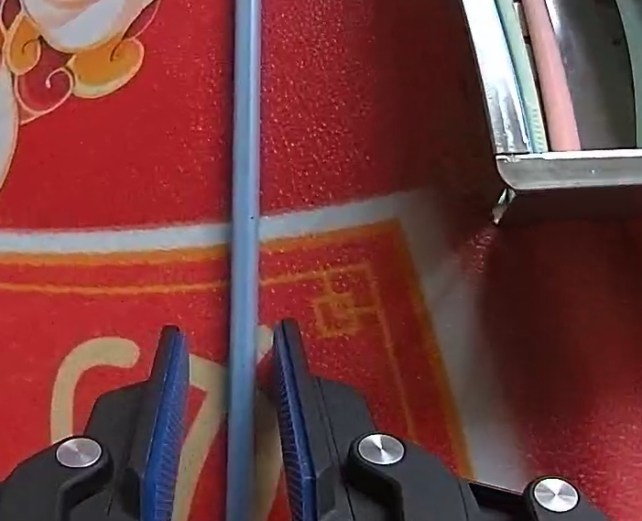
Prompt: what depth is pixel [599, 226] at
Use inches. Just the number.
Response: 5.2

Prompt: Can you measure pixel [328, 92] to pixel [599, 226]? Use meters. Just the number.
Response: 0.080

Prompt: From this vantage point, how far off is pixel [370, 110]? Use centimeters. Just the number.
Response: 14.6

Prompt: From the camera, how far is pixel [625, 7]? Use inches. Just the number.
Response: 5.1

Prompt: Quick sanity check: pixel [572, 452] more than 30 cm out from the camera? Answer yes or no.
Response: no

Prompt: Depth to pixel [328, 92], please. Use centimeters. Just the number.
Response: 14.8

